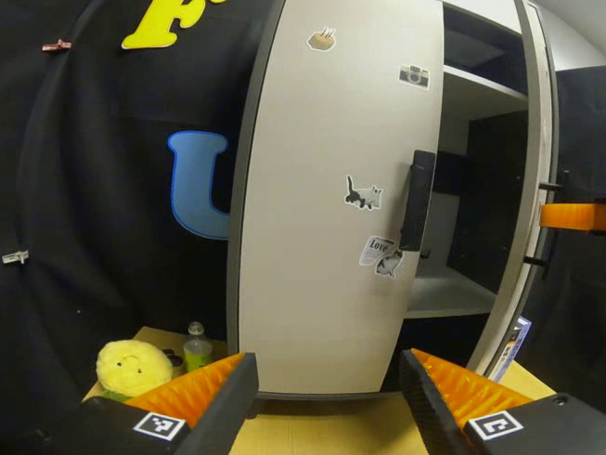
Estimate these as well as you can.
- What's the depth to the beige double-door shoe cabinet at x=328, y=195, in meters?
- Roughly 0.380 meters.
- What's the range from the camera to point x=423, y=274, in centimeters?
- Roughly 66.2 centimeters.
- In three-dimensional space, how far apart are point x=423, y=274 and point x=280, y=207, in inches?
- Roughly 17.9 inches.
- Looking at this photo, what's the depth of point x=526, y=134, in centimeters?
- Roughly 43.3 centimeters.
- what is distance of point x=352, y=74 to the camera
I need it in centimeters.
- Roughly 34.6 centimeters.
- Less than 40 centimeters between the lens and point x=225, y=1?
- No.
